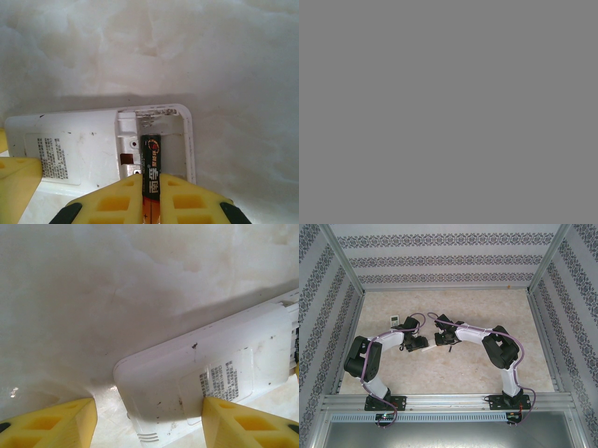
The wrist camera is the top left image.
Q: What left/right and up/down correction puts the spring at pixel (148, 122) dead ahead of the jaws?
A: left: 0.1 centimeters, up: 2.3 centimeters
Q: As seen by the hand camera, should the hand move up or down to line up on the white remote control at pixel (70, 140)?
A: up
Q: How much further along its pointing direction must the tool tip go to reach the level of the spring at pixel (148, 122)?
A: 2.3 centimeters
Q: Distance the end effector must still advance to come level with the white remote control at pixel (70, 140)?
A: 1.8 centimeters
